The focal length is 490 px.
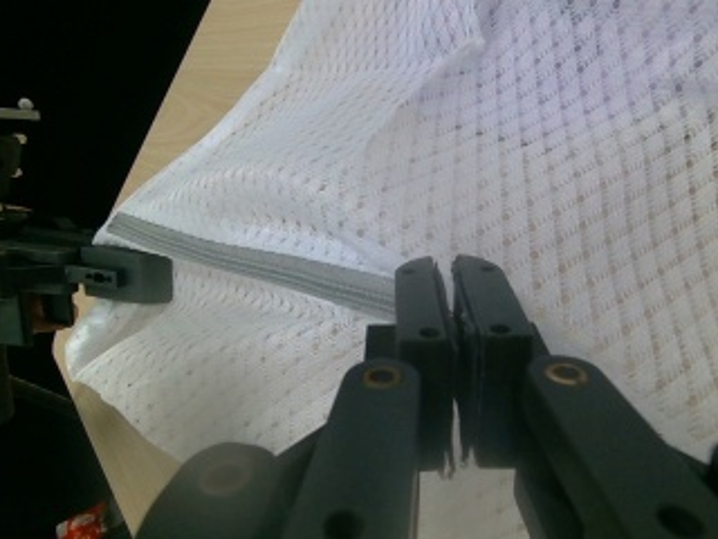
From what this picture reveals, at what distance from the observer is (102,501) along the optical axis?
4.456 ft

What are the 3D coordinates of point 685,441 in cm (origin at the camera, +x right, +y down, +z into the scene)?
(6.8, 3.6, 9.5)

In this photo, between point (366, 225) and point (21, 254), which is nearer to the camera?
point (366, 225)

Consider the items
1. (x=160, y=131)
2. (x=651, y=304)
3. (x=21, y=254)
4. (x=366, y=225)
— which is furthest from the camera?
(x=160, y=131)

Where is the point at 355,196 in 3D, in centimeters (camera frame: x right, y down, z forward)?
(-0.1, -2.3, 15.3)

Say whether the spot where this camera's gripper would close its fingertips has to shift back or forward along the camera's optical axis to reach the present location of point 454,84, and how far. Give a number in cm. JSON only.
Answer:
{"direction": "forward", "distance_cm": 6.2}

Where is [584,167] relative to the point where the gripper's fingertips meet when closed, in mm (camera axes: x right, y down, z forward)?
(43, -35, 18)

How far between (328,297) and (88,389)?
1.047ft

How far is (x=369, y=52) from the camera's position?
21.7cm

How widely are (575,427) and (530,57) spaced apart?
0.14 m

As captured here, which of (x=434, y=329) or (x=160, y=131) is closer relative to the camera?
(x=434, y=329)

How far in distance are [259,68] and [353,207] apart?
252 millimetres

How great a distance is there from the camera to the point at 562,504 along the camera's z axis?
0.06 metres

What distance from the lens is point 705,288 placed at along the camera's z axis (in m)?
0.10

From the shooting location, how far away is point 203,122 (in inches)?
15.89

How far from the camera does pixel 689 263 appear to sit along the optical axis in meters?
0.10

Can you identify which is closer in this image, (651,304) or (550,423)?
(550,423)

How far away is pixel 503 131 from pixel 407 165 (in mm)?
33

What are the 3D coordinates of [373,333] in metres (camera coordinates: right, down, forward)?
(0.003, 0.011, 0.086)

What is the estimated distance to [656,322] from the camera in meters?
0.11

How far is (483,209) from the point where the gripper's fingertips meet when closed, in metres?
0.04

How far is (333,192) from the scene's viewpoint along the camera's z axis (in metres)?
0.16

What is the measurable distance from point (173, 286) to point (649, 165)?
7.44 inches

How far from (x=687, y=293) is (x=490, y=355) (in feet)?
0.20

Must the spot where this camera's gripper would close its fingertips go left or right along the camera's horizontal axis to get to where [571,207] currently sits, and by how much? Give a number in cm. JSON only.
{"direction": "right", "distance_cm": 3.8}

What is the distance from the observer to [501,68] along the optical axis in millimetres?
164

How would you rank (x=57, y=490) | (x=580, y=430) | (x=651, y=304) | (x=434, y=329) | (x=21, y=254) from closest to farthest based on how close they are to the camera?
(x=580, y=430) < (x=434, y=329) < (x=651, y=304) < (x=21, y=254) < (x=57, y=490)
